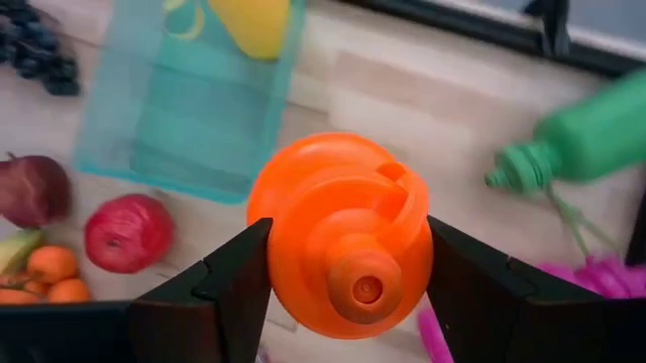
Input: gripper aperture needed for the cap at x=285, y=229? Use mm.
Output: ~45 millimeters
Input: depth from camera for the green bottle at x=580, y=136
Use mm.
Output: ~273 millimeters
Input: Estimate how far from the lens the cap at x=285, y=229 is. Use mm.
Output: ~89 millimeters
